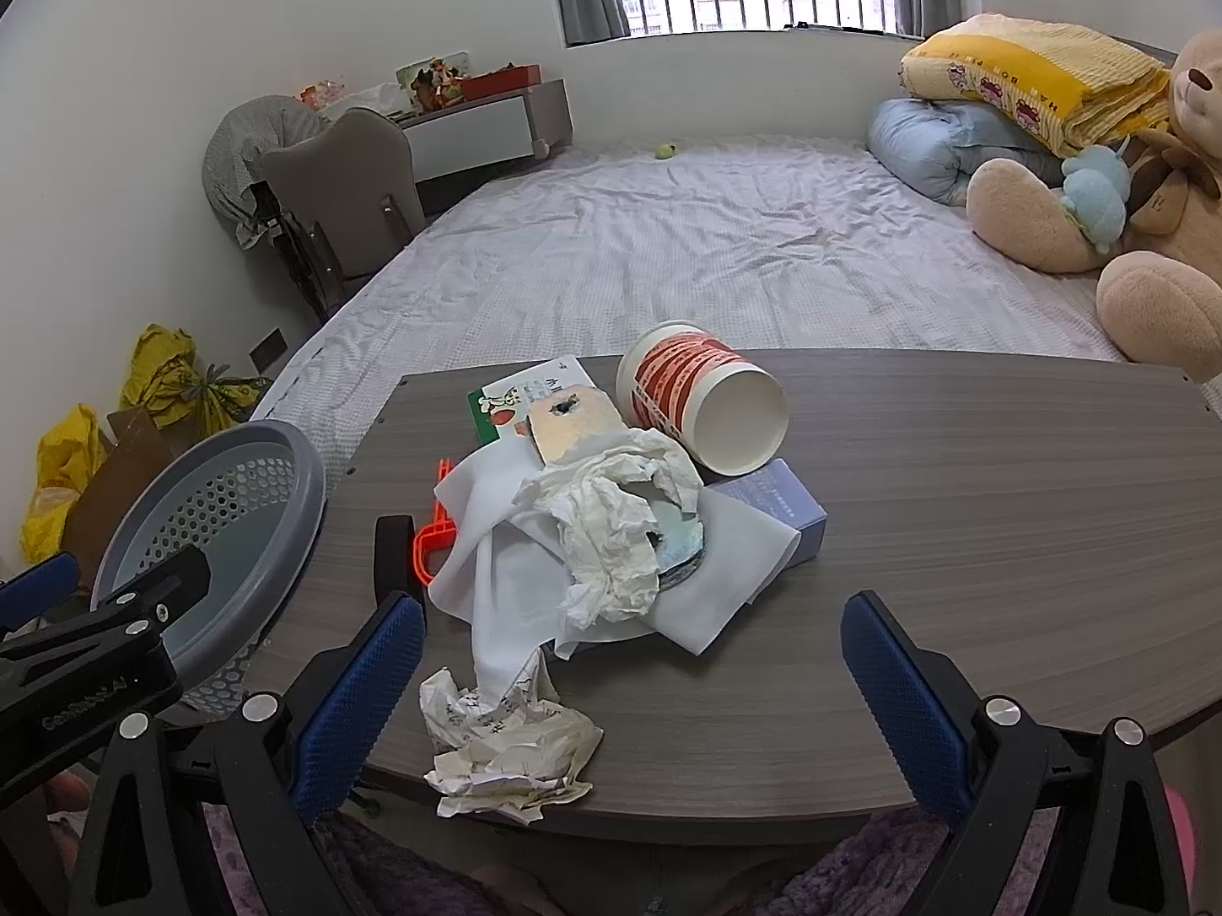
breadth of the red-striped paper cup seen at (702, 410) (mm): 52
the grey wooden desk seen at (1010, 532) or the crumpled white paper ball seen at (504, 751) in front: crumpled white paper ball
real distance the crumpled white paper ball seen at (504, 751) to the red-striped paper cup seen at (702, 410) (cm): 16.2
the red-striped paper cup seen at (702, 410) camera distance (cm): 22.7
